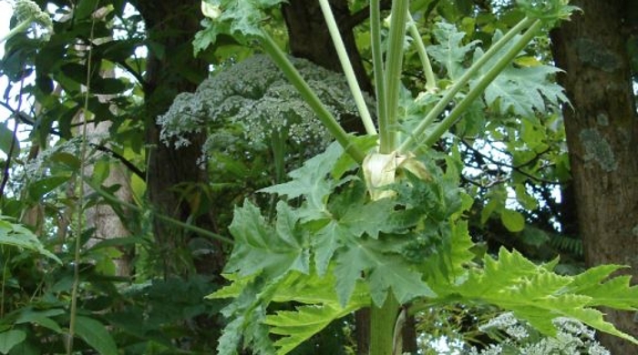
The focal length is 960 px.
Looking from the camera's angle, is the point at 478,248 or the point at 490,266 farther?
the point at 478,248

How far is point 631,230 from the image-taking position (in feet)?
6.82

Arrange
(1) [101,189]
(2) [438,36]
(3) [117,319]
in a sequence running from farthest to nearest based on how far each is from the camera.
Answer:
1. (1) [101,189]
2. (3) [117,319]
3. (2) [438,36]

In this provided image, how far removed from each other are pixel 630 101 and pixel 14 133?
139 cm

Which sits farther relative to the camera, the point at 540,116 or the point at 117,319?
the point at 540,116

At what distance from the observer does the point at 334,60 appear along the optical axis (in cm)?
231

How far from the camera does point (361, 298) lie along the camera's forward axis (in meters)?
1.09

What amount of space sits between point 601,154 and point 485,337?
1421mm

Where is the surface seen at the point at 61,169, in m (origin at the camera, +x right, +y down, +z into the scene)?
(-0.57, -0.02, 2.12)

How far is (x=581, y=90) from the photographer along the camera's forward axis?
7.26 feet

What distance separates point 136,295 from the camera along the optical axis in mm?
1979

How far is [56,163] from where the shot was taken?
84.0 inches

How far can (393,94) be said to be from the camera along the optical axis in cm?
106

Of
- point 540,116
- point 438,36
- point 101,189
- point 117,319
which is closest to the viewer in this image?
point 438,36

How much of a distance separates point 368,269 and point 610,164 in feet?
4.45

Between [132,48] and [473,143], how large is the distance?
4.45 feet

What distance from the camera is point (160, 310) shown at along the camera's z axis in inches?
74.1

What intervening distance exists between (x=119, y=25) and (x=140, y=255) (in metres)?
0.63

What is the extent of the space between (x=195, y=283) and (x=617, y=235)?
92 centimetres

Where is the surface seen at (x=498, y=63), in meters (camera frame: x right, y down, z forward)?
(0.20, -0.13, 1.08)

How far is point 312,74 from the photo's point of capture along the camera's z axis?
2.03 meters

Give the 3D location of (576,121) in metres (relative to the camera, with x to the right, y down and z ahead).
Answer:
(0.60, -0.13, 2.22)
